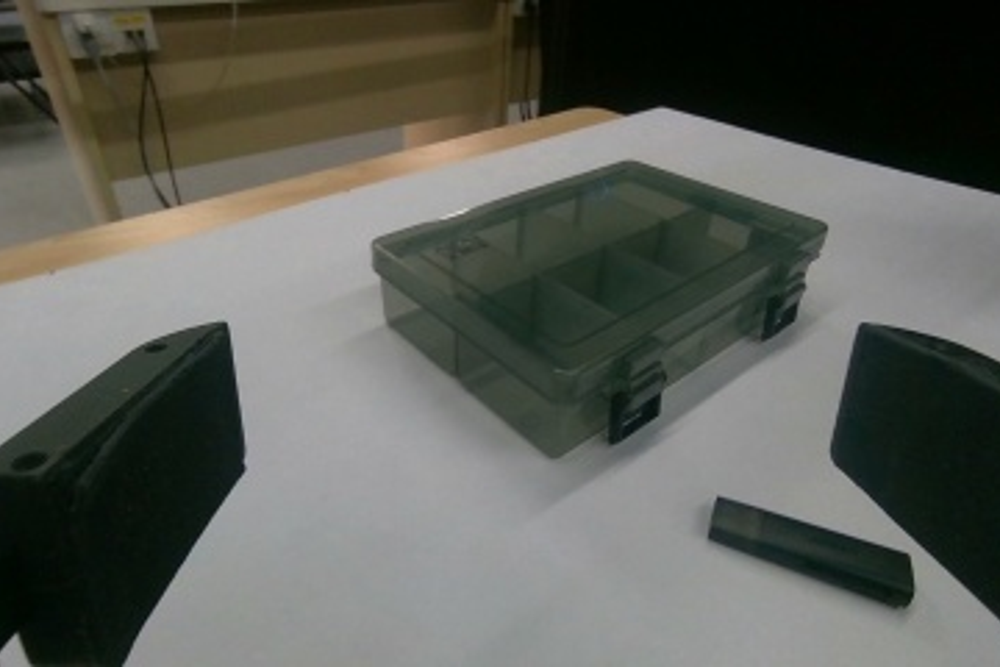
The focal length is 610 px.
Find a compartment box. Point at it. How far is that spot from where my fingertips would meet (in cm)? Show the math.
Where the fingertips would meet: at (525, 344), depth ≈ 11.2 cm
Compartment box: at (568, 293), depth ≈ 26.4 cm
Forward = object depth - fingertip depth = 26.4 - 11.2 = 15.2 cm
Right of the fingertips ≈ 3.2 cm
Down from the fingertips ≈ -2.0 cm
Total distance = sqrt(forward^2 + right^2 + down^2) = sqrt(15.2^2 + 3.2^2 + (-2.0)^2) = 15.7 cm
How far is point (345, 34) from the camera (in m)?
1.557
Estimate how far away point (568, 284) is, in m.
0.293
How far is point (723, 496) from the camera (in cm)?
21.7
